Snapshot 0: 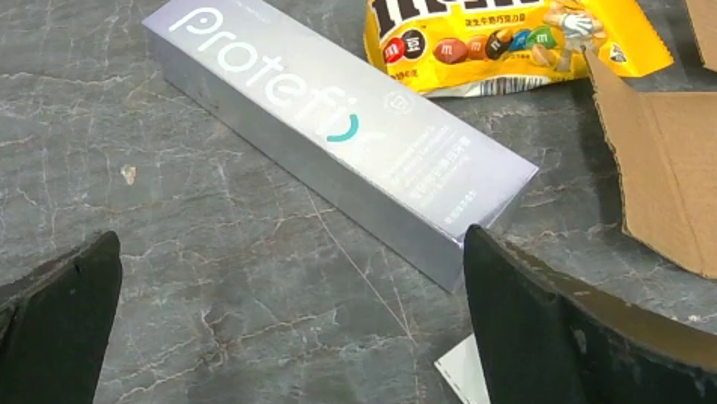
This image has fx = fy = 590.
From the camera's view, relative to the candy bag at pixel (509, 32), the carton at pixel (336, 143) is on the left.
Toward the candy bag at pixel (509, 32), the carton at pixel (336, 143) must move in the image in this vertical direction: up.
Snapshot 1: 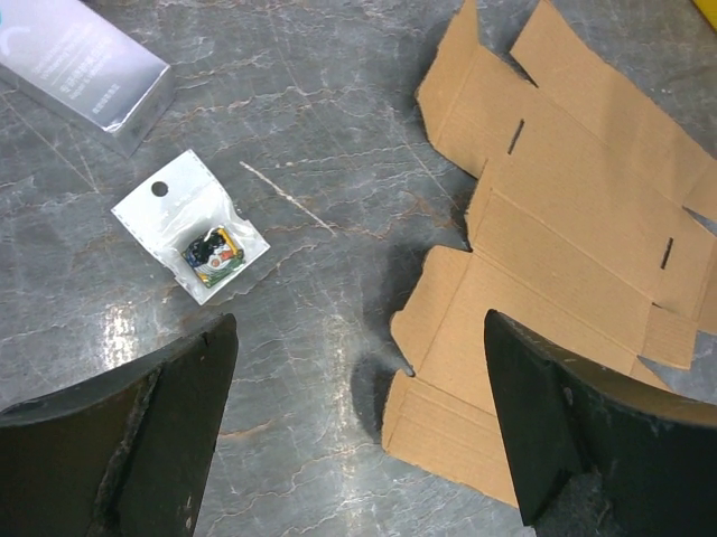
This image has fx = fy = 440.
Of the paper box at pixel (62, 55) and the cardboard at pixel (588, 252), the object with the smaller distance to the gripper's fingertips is the paper box.
